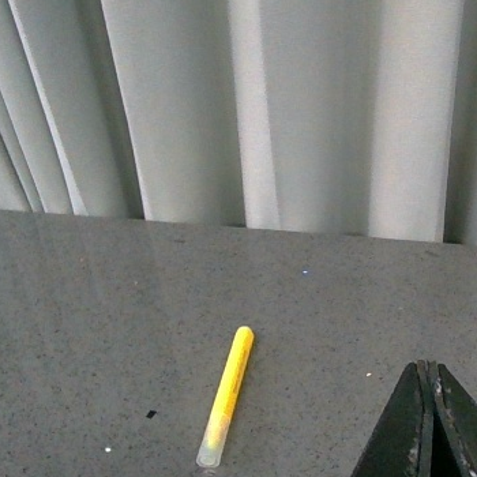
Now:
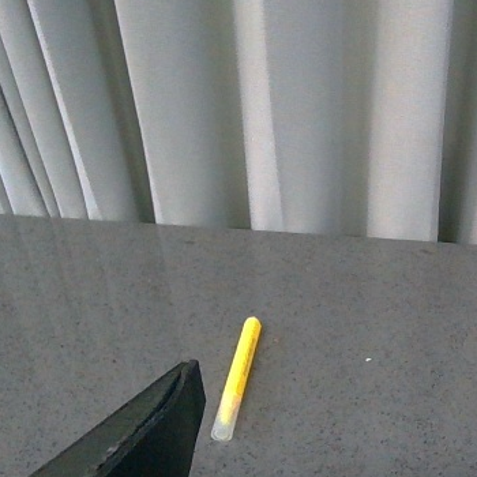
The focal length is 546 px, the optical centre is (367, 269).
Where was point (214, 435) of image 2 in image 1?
[200, 461]
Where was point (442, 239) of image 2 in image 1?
[448, 239]
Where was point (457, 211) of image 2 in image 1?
[464, 211]
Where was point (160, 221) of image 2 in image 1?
[149, 217]
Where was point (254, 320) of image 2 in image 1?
[246, 330]
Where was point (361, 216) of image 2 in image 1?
[363, 214]
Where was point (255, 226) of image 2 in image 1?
[250, 224]
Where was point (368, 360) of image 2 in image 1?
[369, 375]
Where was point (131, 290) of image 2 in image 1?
[116, 294]
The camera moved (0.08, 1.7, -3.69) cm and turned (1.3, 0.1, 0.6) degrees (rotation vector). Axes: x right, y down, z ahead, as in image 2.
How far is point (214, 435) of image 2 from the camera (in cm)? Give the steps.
Same point in image 1: (200, 461)
Lens distortion: small
With the camera's turn undone = (200, 461) rotated by (-1.3, -0.1, -0.6) degrees = (200, 477)
Shift in y = 477 − 435 = 42 px
Pixels from centre = 477 − 269 = 208 px
Depth = (focal length × move down − pixels from centre × move ahead) ÷ shift = (546 × 1.7 − 208 × (-3.69)) ÷ 42 = (928.2 − (-767.52)) ÷ 42 = 1695.72 ÷ 42 = 40.4 cm
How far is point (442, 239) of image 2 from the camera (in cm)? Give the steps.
Same point in image 1: (448, 239)
Lens distortion: small
With the camera's turn undone = (448, 239) rotated by (-1.3, -0.1, -0.6) degrees = (447, 251)
Shift in y = 251 − 239 = 12 px
Pixels from centre = 251 − 269 = -18 px
Depth = (focal length × move down − pixels from centre × move ahead) ÷ shift = (546 × 1.7 − (-18) × (-3.69)) ÷ 12 = (928.2 − 66.42) ÷ 12 = 861.78 ÷ 12 = 71.8 cm
